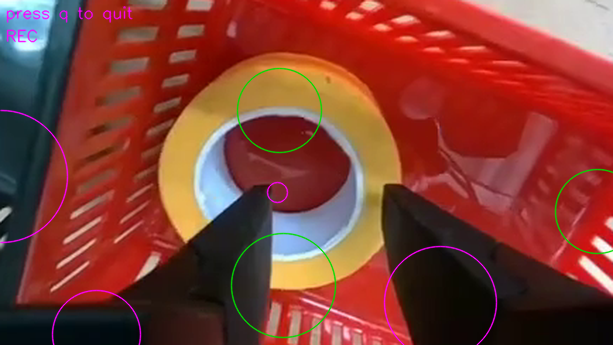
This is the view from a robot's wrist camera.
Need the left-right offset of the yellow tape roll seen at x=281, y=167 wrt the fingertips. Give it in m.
left 0.012
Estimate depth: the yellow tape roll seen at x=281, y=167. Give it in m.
0.137
